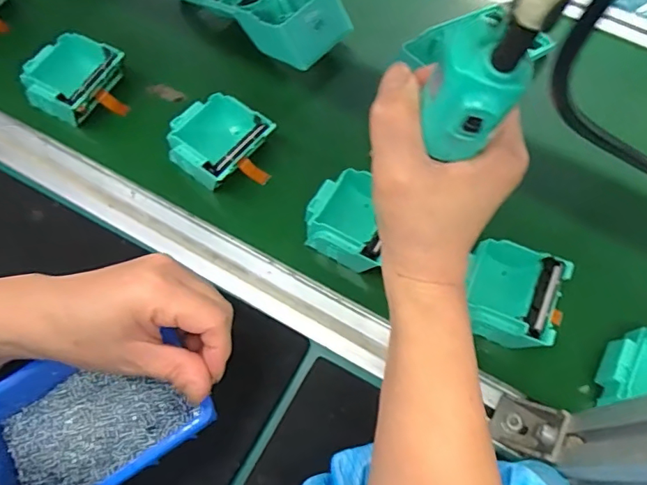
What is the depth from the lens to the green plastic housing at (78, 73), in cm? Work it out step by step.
Opposite edges: (103, 43), (42, 111)
Actual size across the view ≈ 8.6 cm
Size in pixels = √((103 − 42)² + (111 − 43)²) = 91 px
Focal length ≈ 500 px
Depth = focal length × actual size / size in pixels = 500 × 8.6 / 91 = 47.3 cm
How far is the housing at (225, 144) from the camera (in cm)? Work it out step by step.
Opposite edges: (244, 104), (181, 169)
Actual size across the view ≈ 8.2 cm
Size in pixels = √((244 − 181)² + (169 − 104)²) = 91 px
Depth = focal length × actual size / size in pixels = 500 × 8.2 / 91 = 45.1 cm
